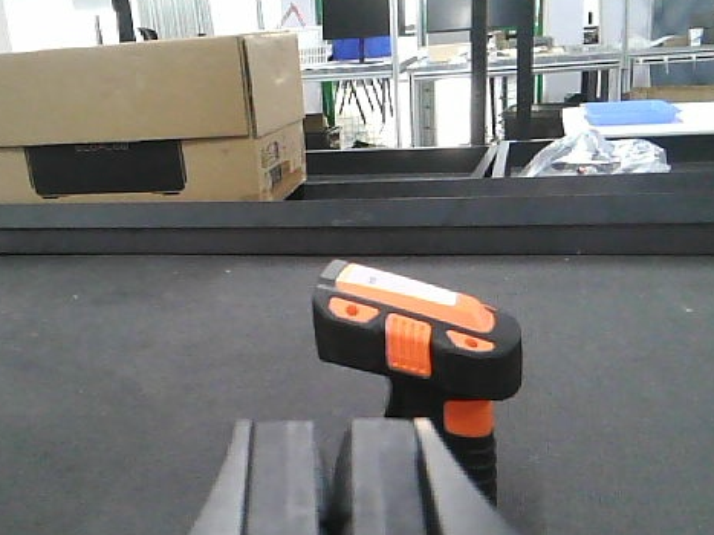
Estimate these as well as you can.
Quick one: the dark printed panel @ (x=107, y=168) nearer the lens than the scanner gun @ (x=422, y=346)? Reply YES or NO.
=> NO
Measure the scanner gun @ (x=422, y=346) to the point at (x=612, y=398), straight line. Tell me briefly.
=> Roughly 323 millimetres in a straight line.
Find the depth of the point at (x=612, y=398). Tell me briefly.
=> Somewhere near 618 millimetres.
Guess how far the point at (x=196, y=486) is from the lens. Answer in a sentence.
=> I'd estimate 544 millimetres.
